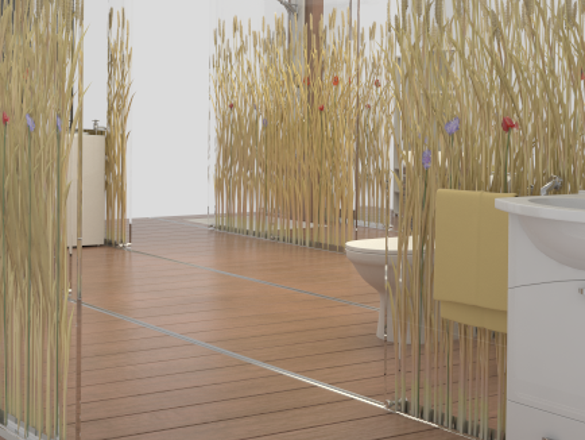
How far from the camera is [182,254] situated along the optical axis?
8274mm

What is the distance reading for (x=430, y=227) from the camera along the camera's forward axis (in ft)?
13.3

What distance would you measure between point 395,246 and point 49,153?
4.28 feet

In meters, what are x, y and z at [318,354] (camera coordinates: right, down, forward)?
(0.11, 0.57, 5.21)

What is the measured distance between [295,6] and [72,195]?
5393 millimetres

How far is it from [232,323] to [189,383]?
124 centimetres

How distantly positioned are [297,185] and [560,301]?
18.5ft

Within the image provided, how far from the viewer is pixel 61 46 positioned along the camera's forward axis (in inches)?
137

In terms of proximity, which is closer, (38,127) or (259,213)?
(38,127)

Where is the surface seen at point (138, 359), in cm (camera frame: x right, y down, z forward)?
(-64, 58, 500)

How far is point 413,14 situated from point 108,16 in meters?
4.74

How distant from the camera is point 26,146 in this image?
3.67 m

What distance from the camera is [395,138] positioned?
4.17 m

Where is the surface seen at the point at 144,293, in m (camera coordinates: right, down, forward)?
(-0.82, 0.40, 6.63)

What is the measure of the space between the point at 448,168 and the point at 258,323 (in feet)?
6.91

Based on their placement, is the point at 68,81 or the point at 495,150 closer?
the point at 68,81

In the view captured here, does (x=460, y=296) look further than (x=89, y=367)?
No

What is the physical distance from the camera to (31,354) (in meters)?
3.70

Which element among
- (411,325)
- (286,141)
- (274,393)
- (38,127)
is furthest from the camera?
(286,141)

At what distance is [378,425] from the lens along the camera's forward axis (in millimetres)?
4114

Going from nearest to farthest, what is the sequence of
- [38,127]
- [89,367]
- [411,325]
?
[38,127]
[411,325]
[89,367]

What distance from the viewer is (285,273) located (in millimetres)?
7497

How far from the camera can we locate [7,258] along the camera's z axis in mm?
3825
